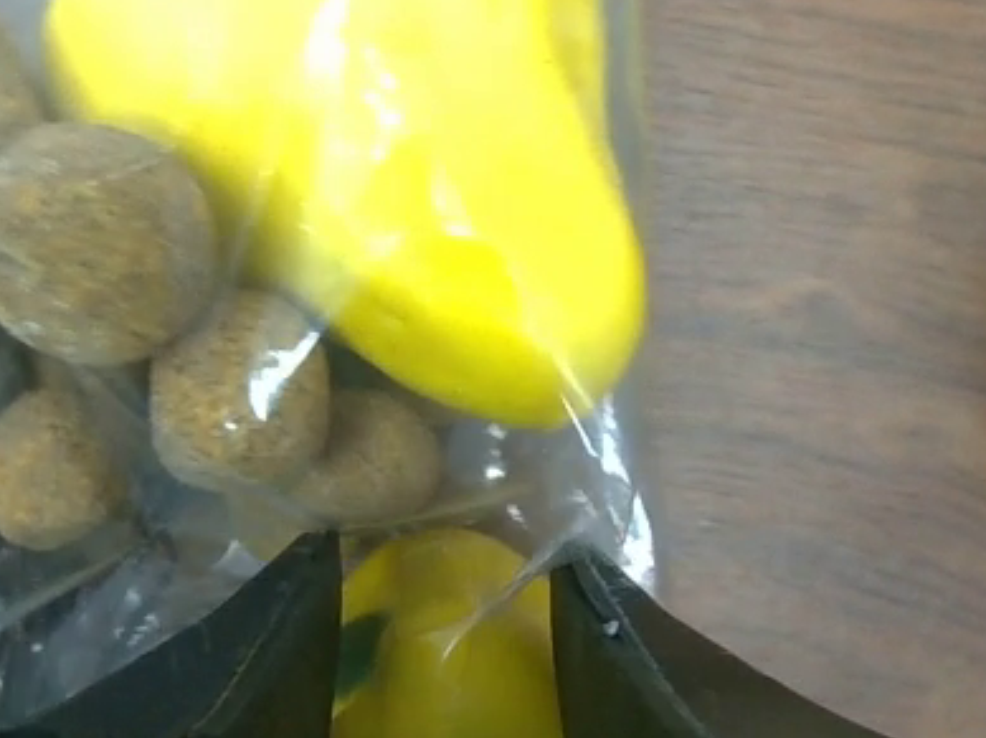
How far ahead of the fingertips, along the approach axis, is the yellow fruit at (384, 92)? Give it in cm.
Approx. 3.2 cm.
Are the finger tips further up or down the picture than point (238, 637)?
In the picture, the finger tips appear further up.
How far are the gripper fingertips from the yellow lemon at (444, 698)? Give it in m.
0.023 m away.
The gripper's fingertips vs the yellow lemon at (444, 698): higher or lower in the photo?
In the photo, the gripper's fingertips appear higher than the yellow lemon at (444, 698).
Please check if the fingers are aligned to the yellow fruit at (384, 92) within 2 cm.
No
